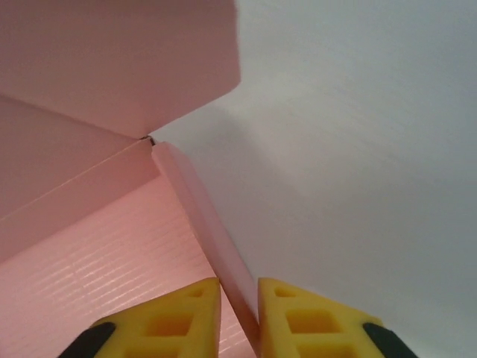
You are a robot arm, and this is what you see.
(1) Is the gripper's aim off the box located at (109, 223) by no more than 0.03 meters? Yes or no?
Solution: No.
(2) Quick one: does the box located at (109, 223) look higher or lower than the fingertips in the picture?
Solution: Higher.
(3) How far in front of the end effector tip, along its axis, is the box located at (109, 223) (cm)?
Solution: 4.3
